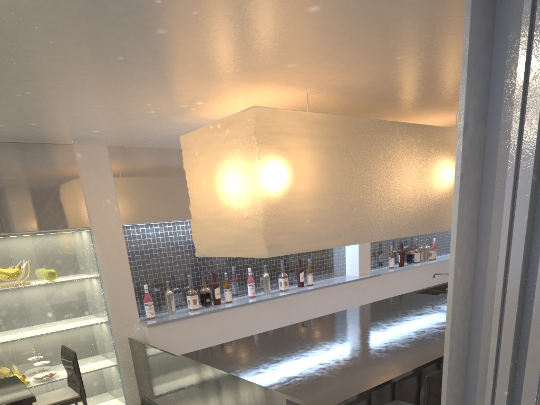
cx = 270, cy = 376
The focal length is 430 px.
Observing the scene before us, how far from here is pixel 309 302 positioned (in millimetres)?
2826

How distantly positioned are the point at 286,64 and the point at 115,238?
48.5 inches

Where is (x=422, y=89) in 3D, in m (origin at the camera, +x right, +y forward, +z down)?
(0.51, 1.45, -0.96)

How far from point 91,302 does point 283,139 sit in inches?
47.1

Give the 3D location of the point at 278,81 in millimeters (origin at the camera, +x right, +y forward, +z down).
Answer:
(25, 1231, -839)

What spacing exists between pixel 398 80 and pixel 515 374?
1090 mm

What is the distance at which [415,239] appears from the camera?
3.75 metres

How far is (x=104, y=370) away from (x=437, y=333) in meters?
1.56

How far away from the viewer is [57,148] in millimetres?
1812

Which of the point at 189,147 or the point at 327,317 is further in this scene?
the point at 327,317

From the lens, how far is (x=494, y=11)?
24.9 inches

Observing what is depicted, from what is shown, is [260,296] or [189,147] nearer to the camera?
[189,147]

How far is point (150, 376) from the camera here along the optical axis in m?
2.10

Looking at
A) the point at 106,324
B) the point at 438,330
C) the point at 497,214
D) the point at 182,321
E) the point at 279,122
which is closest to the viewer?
the point at 497,214

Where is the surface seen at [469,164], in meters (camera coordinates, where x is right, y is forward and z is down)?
(0.31, 0.68, -0.33)

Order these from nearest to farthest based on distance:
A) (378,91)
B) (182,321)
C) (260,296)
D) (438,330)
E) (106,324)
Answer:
(378,91) → (438,330) → (106,324) → (182,321) → (260,296)

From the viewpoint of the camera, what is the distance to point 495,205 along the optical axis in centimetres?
71

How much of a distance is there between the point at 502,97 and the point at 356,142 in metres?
0.93

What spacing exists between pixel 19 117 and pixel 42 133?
0.25 m

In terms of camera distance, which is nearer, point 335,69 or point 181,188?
point 335,69

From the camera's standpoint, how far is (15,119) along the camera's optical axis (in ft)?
4.57

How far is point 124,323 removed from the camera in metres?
2.16

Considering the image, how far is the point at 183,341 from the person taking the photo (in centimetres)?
230
